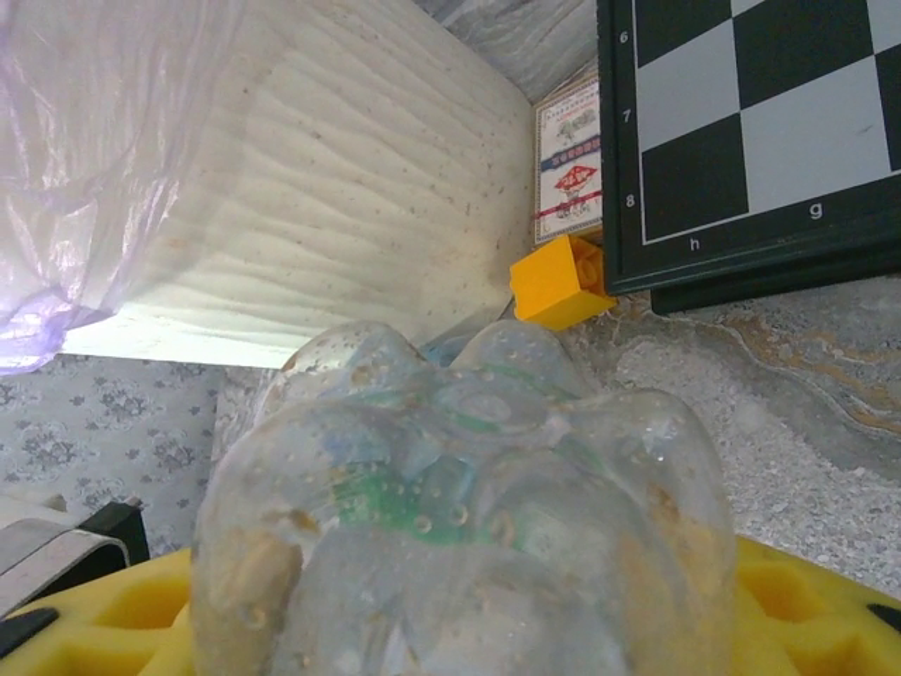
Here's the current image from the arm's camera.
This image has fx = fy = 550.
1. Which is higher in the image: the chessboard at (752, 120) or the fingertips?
The chessboard at (752, 120) is higher in the image.
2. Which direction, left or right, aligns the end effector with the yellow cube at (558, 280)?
For the yellow cube at (558, 280), it's right.
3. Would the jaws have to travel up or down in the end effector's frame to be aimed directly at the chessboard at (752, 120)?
Move up.
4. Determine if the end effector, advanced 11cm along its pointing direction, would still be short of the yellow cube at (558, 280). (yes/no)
Yes
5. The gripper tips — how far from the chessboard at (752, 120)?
The fingertips are 0.185m from the chessboard at (752, 120).
